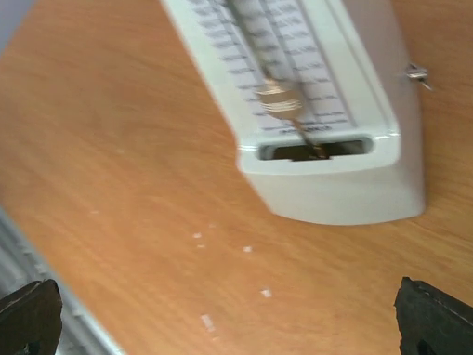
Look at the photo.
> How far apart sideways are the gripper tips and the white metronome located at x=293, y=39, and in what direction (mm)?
23 mm to the right
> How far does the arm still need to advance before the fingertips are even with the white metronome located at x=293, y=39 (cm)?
6 cm
